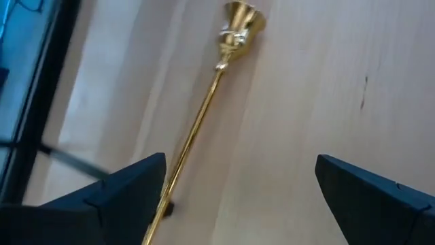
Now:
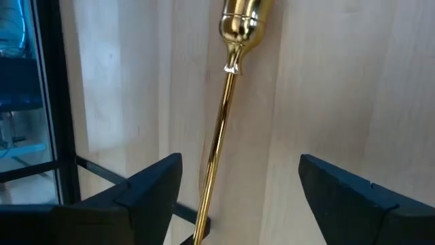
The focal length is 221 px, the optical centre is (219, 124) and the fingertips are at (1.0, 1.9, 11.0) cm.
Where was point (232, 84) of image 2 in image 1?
[219, 79]
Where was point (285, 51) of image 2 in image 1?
[257, 69]
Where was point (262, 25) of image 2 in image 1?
[248, 45]
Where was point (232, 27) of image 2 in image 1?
[226, 39]
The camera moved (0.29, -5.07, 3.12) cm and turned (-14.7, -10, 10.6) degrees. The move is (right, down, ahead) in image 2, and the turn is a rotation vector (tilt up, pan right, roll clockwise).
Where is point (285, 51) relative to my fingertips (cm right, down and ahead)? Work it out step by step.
Match in image 1: (257, 69)
Lens distortion: small
With the camera's turn undone = (257, 69) rotated by (14.7, 10, -10.6) degrees = (287, -12)
Shift in y = -12 − 51 = -63 px
Pixels from centre = -12 − 124 = -136 px
Depth = (focal length × move down − pixels from centre × move ahead) / shift = (221 × (-5.07) − (-136) × 3.12) / (-63) = (-1120.47 − (-424.32)) / (-63) = -696.15 / (-63) = 11.0 cm
Right of the camera = (x − centre x) × depth / focal length = (285 − 219) × 11.0 / 221 = 3.3 cm
Down from the camera = (y − centre y) × depth / focal length = (51 − 124) × 11.0 / 221 = -3.6 cm
From the fingertips = (right, down, depth) − fingertips = (3.3, -3.6, 11.0) − (1.0, 1.9, 11.0) = (2.3, -5.5, 0.0) cm
Would closing now pinch that exact spot? no
